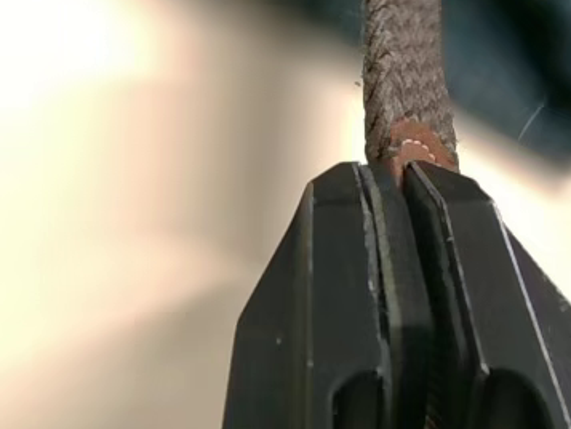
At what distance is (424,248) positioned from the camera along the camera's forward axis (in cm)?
7.1

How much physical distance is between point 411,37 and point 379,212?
5.0 centimetres

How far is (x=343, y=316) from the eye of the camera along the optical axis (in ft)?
0.201

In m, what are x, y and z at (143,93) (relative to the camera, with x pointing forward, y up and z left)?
(0.159, 0.030, 0.035)

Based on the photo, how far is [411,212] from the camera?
77 millimetres

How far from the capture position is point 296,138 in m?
0.180

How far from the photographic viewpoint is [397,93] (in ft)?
0.337

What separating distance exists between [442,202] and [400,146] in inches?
0.91

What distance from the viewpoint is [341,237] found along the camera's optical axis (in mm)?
69

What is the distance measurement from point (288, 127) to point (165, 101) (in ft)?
0.117

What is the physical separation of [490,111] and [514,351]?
180mm

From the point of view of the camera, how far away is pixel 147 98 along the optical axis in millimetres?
160

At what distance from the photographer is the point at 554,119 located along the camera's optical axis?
9.54 inches

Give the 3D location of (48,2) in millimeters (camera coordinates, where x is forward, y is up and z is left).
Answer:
(152, 51, 56)

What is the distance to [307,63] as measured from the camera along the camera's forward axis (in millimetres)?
186

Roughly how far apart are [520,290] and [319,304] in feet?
0.068

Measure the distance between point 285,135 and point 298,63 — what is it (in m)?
0.023

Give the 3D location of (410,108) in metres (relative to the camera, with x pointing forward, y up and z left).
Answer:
(0.102, 0.018, -0.021)
